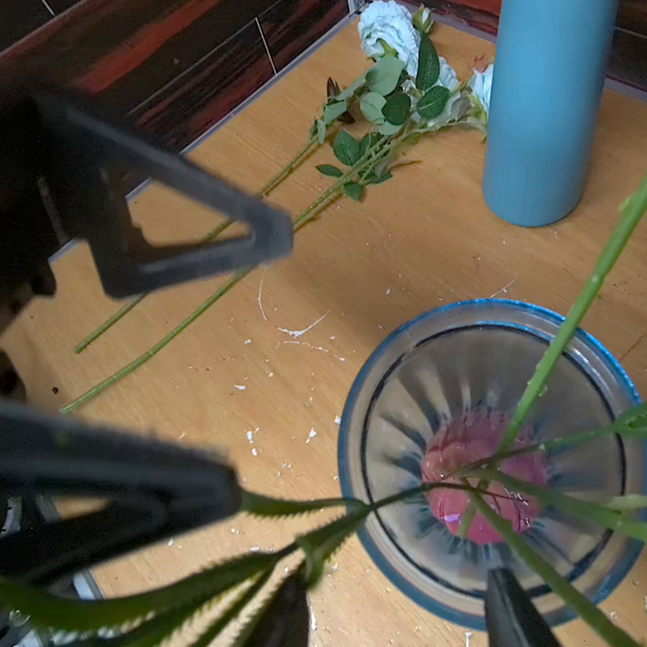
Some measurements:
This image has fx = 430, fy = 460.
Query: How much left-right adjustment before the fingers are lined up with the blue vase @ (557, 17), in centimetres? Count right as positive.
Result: 11.4
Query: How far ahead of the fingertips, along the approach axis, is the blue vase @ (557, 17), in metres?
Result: 0.298
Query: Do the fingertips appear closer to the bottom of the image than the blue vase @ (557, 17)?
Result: yes
